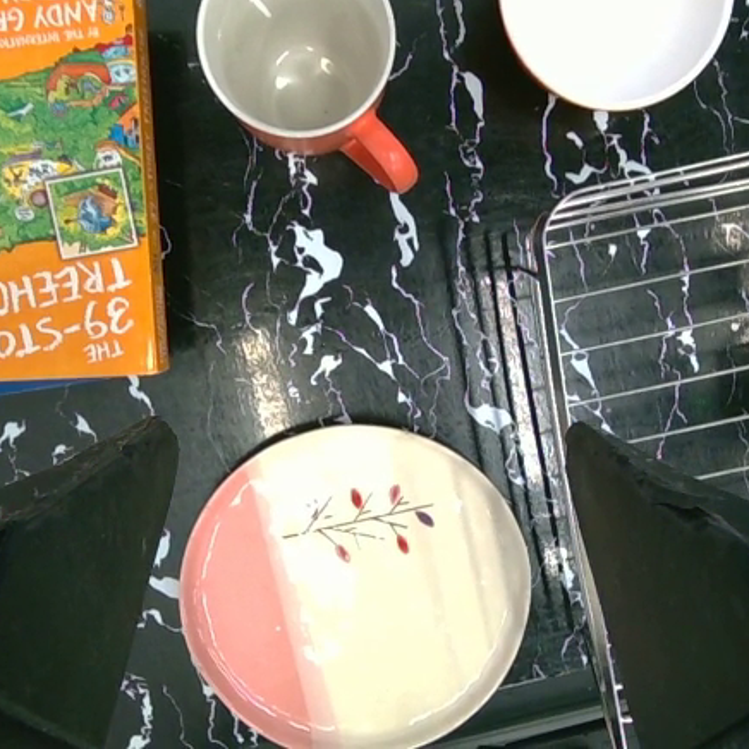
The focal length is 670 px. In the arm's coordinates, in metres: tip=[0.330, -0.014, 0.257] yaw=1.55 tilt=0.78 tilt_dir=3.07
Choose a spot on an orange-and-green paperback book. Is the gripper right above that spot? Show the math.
Orange-and-green paperback book: pixel (4, 71)
Going straight down, the gripper lands at: (357, 338)
Offset right in the picture: about -0.170 m
Offset up in the picture: about 0.130 m
Picture right, in the arm's axes = (cos(yaw), sin(yaw)) = (cos(1.55), sin(1.55)) = (0.021, 1.000)
Picture up, in the arm's axes = (-sin(yaw), cos(yaw)) = (-1.000, 0.021)
Move = offset right * picture right + offset up * picture up = -0.170 * (0.021, 1.000) + 0.130 * (-1.000, 0.021) = (-0.134, -0.167) m
Goal = tip + move = (0.330, -0.014) + (-0.134, -0.167) = (0.196, -0.181) m
Length of the move = sqrt((-0.134)^2 + (-0.167)^2) = 0.214 m
Lined up (within 0.02 m)? 0.214 >= 0.02, so no
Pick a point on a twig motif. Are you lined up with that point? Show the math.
Twig motif: pixel (354, 529)
Going straight down, the gripper lands at: (357, 338)
Offset right in the picture: about -0.001 m
Offset up in the picture: about -0.114 m
Picture right, in the arm's axes = (cos(yaw), sin(yaw)) = (cos(1.55), sin(1.55)) = (0.021, 1.000)
Picture up, in the arm's axes = (-sin(yaw), cos(yaw)) = (-1.000, 0.021)
Move = offset right * picture right + offset up * picture up = -0.001 * (0.021, 1.000) + (-0.114) * (-1.000, 0.021) = (0.114, -0.003) m
Goal = tip + move = (0.330, -0.014) + (0.114, -0.003) = (0.444, -0.017) m
Length of the move = sqrt(0.114^2 + (-0.003)^2) = 0.114 m
Lined up (within 0.02 m)? 0.114 >= 0.02, so no
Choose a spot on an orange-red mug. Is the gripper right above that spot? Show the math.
Orange-red mug: pixel (294, 19)
Going straight down, the gripper lands at: (357, 338)
Offset right in the picture: about -0.033 m
Offset up in the picture: about 0.162 m
Picture right, in the arm's axes = (cos(yaw), sin(yaw)) = (cos(1.55), sin(1.55)) = (0.021, 1.000)
Picture up, in the arm's axes = (-sin(yaw), cos(yaw)) = (-1.000, 0.021)
Move = offset right * picture right + offset up * picture up = -0.033 * (0.021, 1.000) + 0.162 * (-1.000, 0.021) = (-0.163, -0.030) m
Goal = tip + move = (0.330, -0.014) + (-0.163, -0.030) = (0.167, -0.044) m
Length of the move = sqrt((-0.163)^2 + (-0.030)^2) = 0.166 m
Lined up (within 0.02 m)? 0.166 >= 0.02, so no
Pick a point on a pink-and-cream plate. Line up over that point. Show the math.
Pink-and-cream plate: pixel (358, 586)
Going straight down, the gripper lands at: (357, 338)
Offset right in the picture: about 0.002 m
Offset up in the picture: about -0.150 m
Picture right, in the arm's axes = (cos(yaw), sin(yaw)) = (cos(1.55), sin(1.55)) = (0.021, 1.000)
Picture up, in the arm's axes = (-sin(yaw), cos(yaw)) = (-1.000, 0.021)
Move = offset right * picture right + offset up * picture up = 0.002 * (0.021, 1.000) + (-0.150) * (-1.000, 0.021) = (0.150, -0.001) m
Goal = tip + move = (0.330, -0.014) + (0.150, -0.001) = (0.480, -0.015) m
Length of the move = sqrt(0.150^2 + (-0.001)^2) = 0.150 m
Lined up before the move (within 0.02 m)? 0.150 >= 0.02, so no
